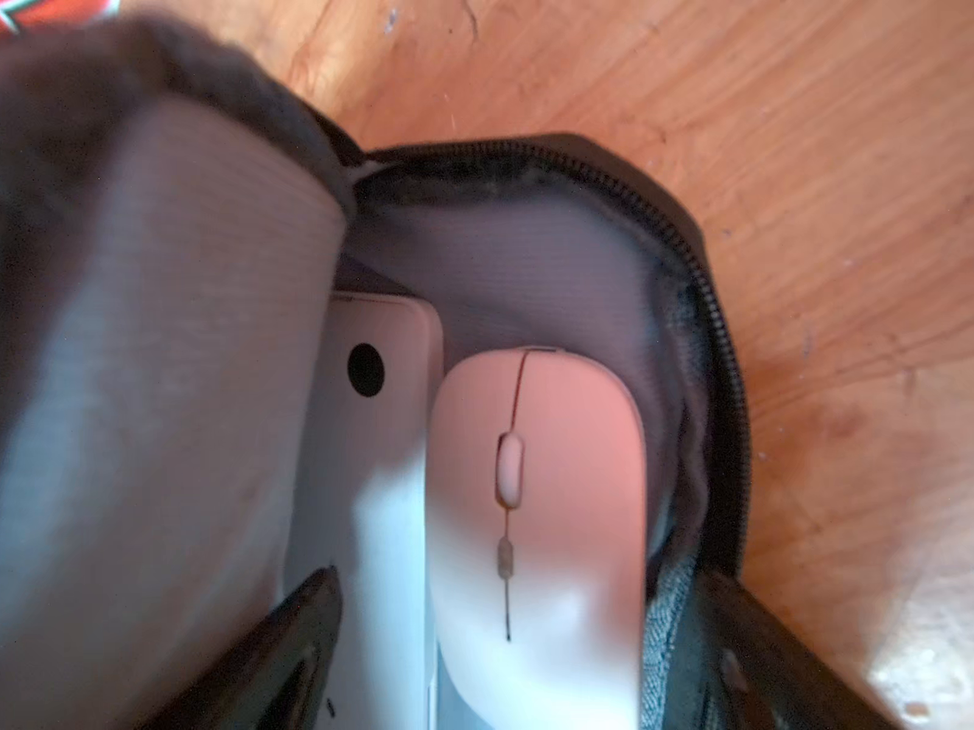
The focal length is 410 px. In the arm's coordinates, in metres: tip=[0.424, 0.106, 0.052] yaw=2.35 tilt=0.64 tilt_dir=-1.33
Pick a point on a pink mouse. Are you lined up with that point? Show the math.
Pink mouse: at (534, 481)
Where the gripper would land, going straight down: (547, 570)
Gap right in the image ~ -0.006 m
Gap up in the image ~ 0.020 m
Image right, in the arm's axes = (cos(yaw), sin(yaw)) = (cos(2.35), sin(2.35)) = (-0.703, 0.711)
Image up, in the arm's axes = (-sin(yaw), cos(yaw)) = (-0.711, -0.703)
Move = gap right * image right + gap up * image up = -0.006 * (-0.703, 0.711) + 0.020 * (-0.711, -0.703) = (-0.010, -0.018) m
Goal = tip + move = (0.424, 0.106) + (-0.010, -0.018) = (0.414, 0.088) m
Length of the move = sqrt((-0.010)**2 + (-0.018)**2) = 0.021 m
Lined up (within 0.02 m)? 0.021 >= 0.02, so no
